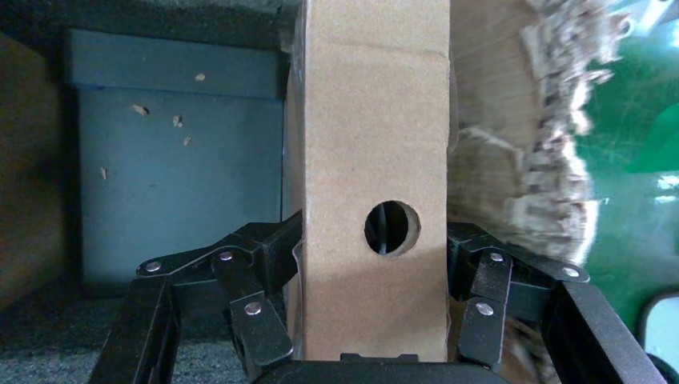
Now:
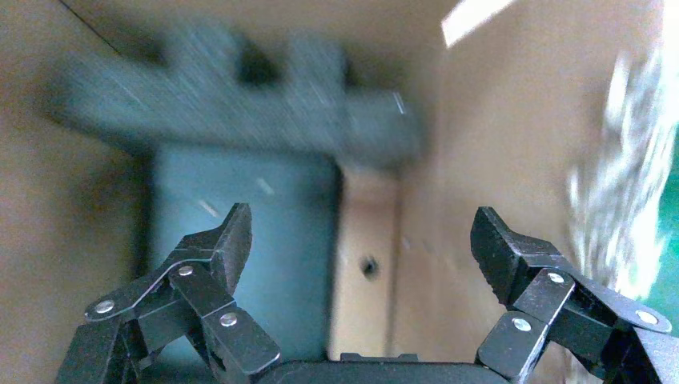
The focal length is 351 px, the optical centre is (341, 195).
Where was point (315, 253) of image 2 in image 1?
[268, 157]
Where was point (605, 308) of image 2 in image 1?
on the gripper
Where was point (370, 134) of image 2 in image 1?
out of view
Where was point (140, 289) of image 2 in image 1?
on the gripper
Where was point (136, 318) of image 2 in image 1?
on the gripper
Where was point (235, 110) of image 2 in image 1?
out of view
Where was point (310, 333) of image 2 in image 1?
hidden
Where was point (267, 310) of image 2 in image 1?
[220, 222]
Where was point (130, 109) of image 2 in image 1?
out of view
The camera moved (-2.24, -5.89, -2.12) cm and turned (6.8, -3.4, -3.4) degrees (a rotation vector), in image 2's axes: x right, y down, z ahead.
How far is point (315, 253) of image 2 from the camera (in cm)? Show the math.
Match in image 1: (268, 157)
Lens distortion: small
With the camera's turn undone = (268, 157) rotated by (-6.8, 3.4, 3.4) degrees = (291, 195)
Disparity in y = 195 - 253 = -58 px
Pixels from centre = 195 - 195 = 0 px
Depth = (focal length * move down - pixels from centre * move ahead) / disparity = (351 * (-5.89) - 0 * (-2.12)) / (-58) = (-2067.39 - 0) / (-58) = -2067.39 / (-58) = 35.6 cm
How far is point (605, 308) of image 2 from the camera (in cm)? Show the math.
Match in image 1: it moves with the camera, so can't triangulate
Depth ~ 9.0 cm
